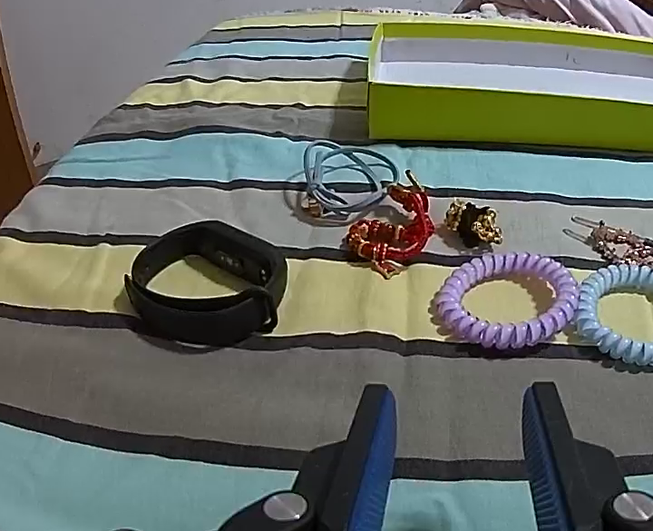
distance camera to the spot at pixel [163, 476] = 0.16m
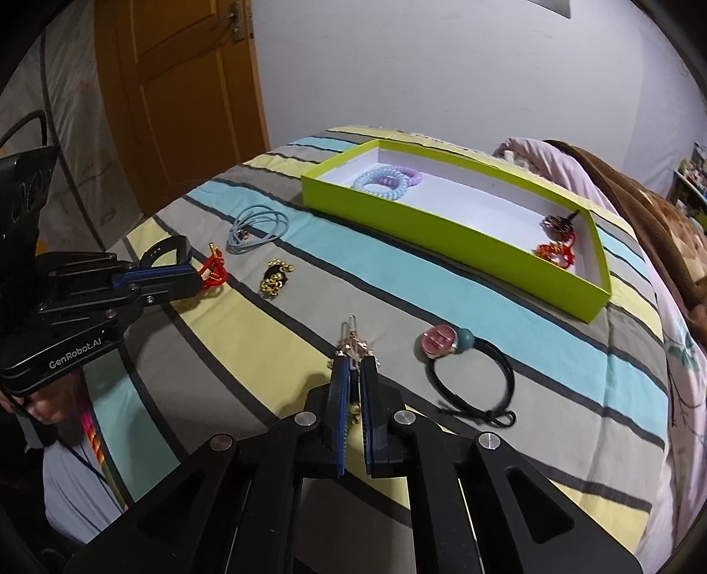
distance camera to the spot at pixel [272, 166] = 0.33m
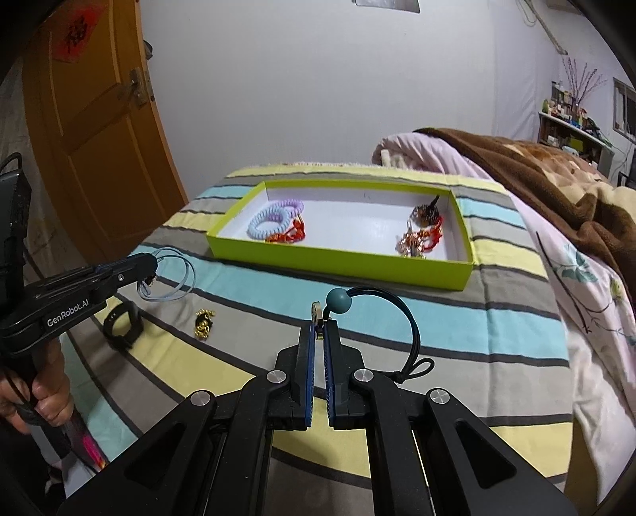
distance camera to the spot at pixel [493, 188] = 0.33m
